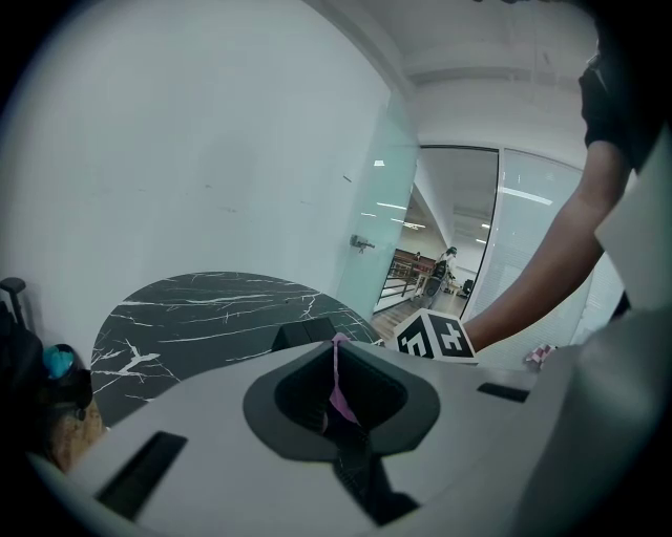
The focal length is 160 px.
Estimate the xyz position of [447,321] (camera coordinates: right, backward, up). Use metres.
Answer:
(0.129, -0.153, -0.064)

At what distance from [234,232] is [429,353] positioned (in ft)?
2.645

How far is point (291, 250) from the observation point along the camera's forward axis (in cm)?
89.9

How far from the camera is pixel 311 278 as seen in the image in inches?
41.98

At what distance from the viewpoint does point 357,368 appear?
3.13 inches

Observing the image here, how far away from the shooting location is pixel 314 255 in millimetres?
1031

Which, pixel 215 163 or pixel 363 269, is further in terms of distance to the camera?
pixel 363 269

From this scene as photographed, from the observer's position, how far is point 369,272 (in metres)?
1.567

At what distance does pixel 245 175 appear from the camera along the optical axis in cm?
60.8

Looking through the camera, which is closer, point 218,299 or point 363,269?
point 218,299

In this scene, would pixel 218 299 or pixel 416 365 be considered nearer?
pixel 416 365

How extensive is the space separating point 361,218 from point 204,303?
1159 millimetres

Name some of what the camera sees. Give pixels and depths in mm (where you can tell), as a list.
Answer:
- phone (303, 334): 290 mm
- glass wall (383, 220)

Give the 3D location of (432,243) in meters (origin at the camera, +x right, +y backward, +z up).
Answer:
(2.711, -4.010, 0.617)

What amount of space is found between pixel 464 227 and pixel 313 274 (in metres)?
4.325

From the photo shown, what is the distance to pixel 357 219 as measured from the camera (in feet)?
3.991

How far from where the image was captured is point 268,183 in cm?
69.3

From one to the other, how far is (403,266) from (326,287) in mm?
3381
